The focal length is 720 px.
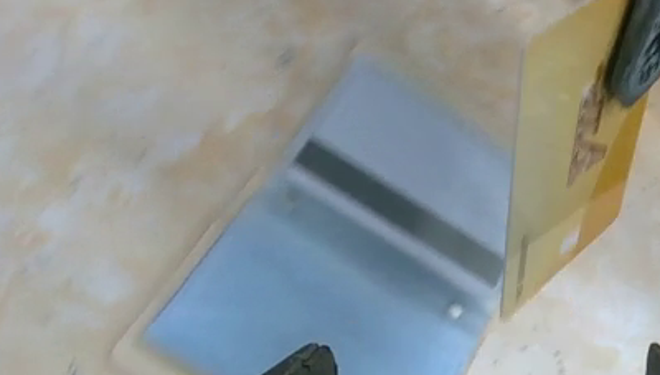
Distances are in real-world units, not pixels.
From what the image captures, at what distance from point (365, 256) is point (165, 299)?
6.8cm

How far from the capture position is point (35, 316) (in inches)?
9.59

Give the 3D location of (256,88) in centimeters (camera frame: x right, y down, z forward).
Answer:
(-2.6, -3.7, 28.9)

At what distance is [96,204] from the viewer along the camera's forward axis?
0.858ft

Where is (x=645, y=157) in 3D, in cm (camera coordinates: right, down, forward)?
(14.4, -1.5, 31.0)

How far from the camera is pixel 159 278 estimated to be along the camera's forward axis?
0.835 ft

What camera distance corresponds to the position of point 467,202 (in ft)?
0.885

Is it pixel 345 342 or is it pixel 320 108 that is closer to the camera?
pixel 345 342

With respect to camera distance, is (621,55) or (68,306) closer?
(621,55)

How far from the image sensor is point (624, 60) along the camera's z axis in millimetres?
145

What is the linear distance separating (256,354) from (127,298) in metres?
0.046

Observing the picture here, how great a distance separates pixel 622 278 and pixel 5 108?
0.777 ft

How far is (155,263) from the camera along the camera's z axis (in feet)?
0.840

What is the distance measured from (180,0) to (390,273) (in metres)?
0.132

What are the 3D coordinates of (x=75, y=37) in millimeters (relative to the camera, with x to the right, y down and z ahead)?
(-87, -52, 285)

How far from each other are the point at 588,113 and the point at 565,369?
0.469 feet

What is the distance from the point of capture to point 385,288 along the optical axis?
257 millimetres

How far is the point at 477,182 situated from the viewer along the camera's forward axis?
27.4 centimetres

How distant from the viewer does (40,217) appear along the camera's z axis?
0.257 meters

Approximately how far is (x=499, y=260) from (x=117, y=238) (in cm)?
13.2

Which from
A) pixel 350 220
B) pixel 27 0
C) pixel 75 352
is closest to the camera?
pixel 75 352

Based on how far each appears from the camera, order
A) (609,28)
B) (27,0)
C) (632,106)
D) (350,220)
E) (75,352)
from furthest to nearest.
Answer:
(27,0) > (350,220) > (75,352) > (632,106) > (609,28)

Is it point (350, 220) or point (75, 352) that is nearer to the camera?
point (75, 352)
